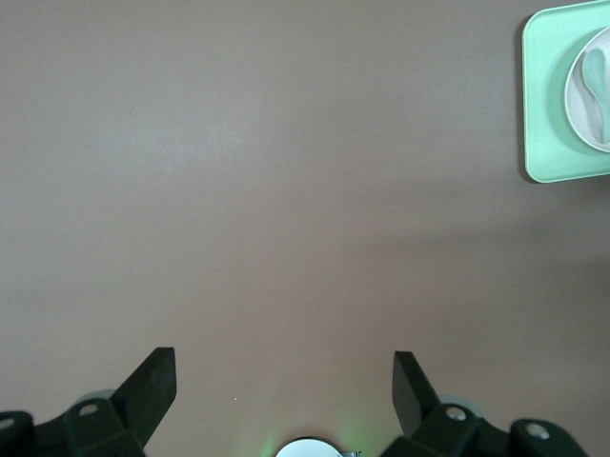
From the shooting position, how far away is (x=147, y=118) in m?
0.613

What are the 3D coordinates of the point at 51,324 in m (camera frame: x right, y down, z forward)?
(-0.482, 0.173, 0.689)

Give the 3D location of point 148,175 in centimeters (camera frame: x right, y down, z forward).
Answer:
(-27.4, -9.8, 63.2)

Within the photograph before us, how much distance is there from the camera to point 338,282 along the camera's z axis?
66.2 cm

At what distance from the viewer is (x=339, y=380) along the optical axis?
700mm

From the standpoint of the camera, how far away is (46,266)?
0.667 meters

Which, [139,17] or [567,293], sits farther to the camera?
[567,293]

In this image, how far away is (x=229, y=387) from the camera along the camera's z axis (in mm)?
708

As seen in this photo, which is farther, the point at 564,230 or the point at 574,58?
the point at 564,230

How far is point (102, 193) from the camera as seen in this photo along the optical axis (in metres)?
0.639

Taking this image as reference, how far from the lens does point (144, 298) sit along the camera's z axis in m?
0.676

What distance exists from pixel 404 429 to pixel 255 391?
0.640m

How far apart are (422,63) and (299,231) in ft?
1.116

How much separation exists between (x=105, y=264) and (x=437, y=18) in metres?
0.699

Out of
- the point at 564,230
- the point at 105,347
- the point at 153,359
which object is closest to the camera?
the point at 153,359

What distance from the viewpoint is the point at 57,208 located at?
0.646 meters

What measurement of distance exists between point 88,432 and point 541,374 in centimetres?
80.2
